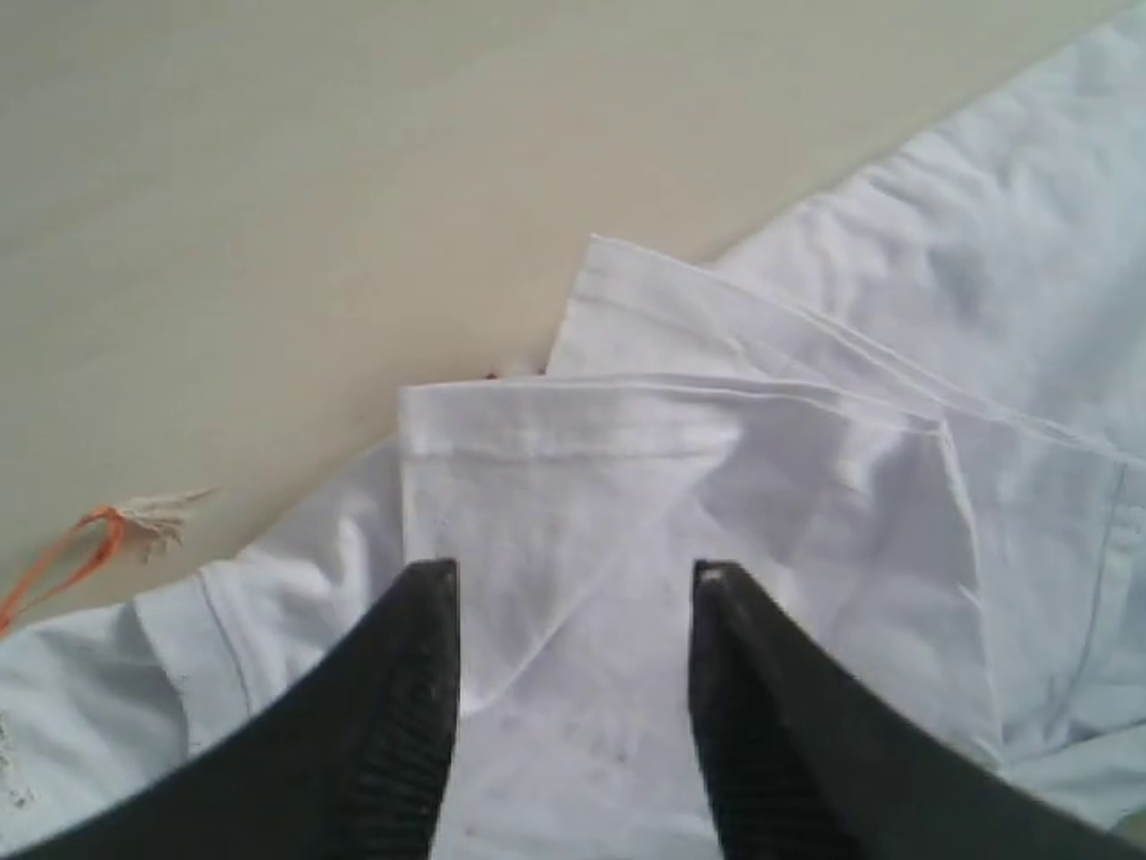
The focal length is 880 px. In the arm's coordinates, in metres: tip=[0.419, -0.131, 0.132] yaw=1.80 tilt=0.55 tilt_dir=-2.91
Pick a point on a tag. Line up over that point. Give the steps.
Tag: pixel (117, 525)
Spot straight below the gripper: (576, 590)
Offset right in the picture ≈ -0.141 m
Offset up in the picture ≈ 0.020 m
Picture right, in the arm's axes = (cos(yaw), sin(yaw)) = (cos(1.80), sin(1.80)) = (-0.227, 0.974)
Picture up, in the arm's axes = (-sin(yaw), cos(yaw)) = (-0.974, -0.227)
Move = offset right × picture right + offset up × picture up = -0.141 × (-0.227, 0.974) + 0.020 × (-0.974, -0.227) = (0.013, -0.142) m
Target = tip + move = (0.419, -0.131) + (0.013, -0.142) = (0.432, -0.273) m
Length of the move = √(0.013² + (-0.142)²) = 0.143 m
Lined up to begin with (within 0.02 m)? 0.143 ≥ 0.02, so no
